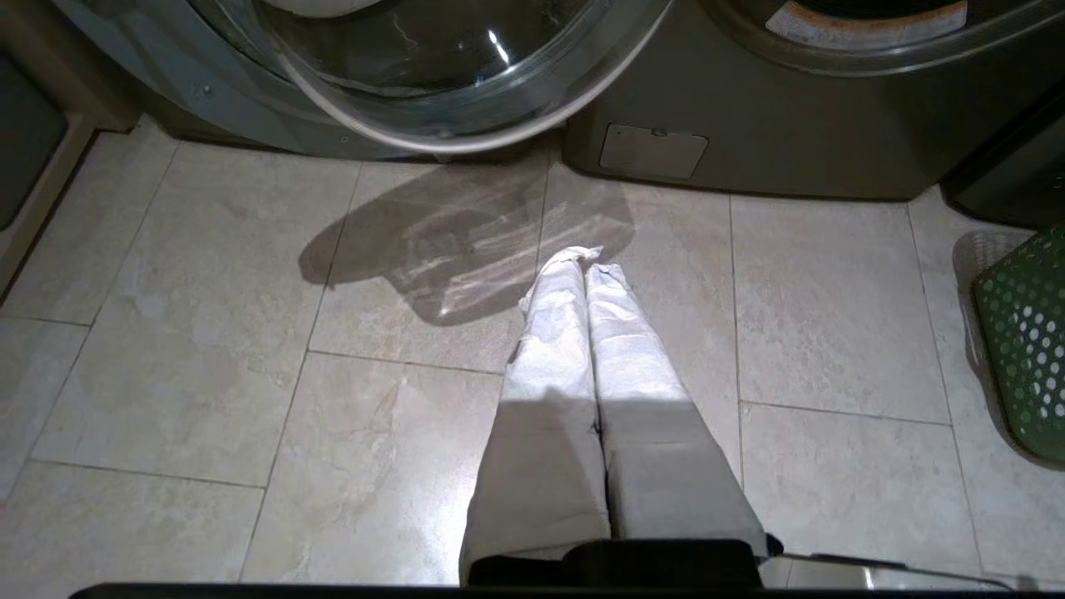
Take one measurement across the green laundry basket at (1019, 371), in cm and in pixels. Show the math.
Physical span ≈ 29.2 cm
Edge pixels: (1019, 247), (1019, 443)
Apparent span = 443 - 247 = 196 px
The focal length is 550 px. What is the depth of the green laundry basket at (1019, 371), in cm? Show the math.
Depth = focal length · physical span / apparent span = 550 · 29.2 / 196 = 81.9 cm
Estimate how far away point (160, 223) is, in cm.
93.3
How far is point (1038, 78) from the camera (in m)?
0.725
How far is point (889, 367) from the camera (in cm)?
86.5
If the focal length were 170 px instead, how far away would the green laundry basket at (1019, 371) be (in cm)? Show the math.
Depth = focal length · physical span / apparent span = 170 · 29.2 / 196 = 25.3 cm
